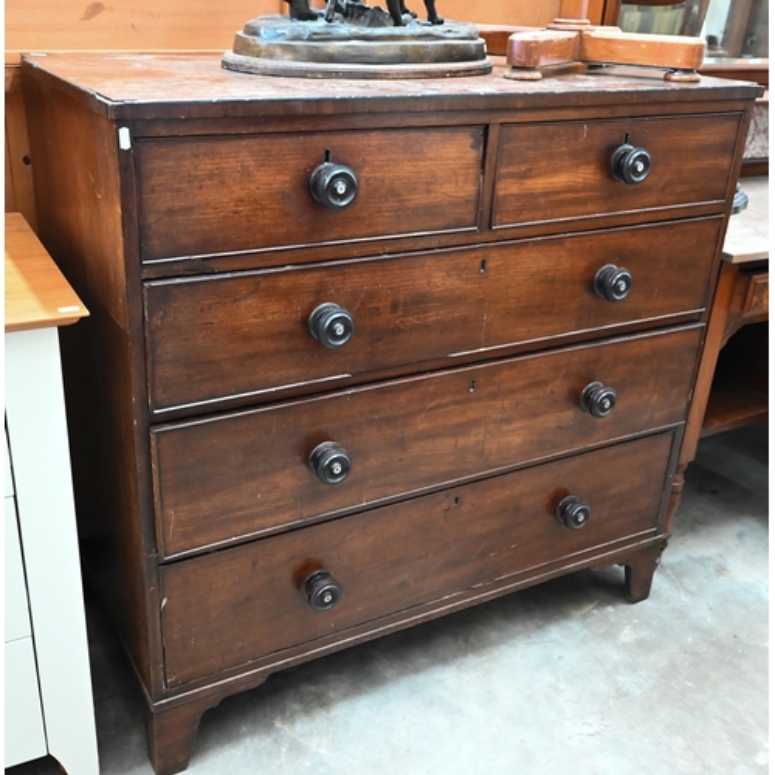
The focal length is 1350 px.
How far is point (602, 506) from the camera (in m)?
2.618
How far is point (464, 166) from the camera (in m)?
2.099
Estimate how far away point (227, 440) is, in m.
2.076
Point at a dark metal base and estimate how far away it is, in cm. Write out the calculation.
Pixel: (358, 50)
Edges: (225, 53), (485, 53)
Size in the image = 485 − 225 = 260 px
Physical size ≈ 41.0 cm
Distance from the camera = focal length × physical size / size in the image = 1350 × 41.0 / 260 = 212.9 cm
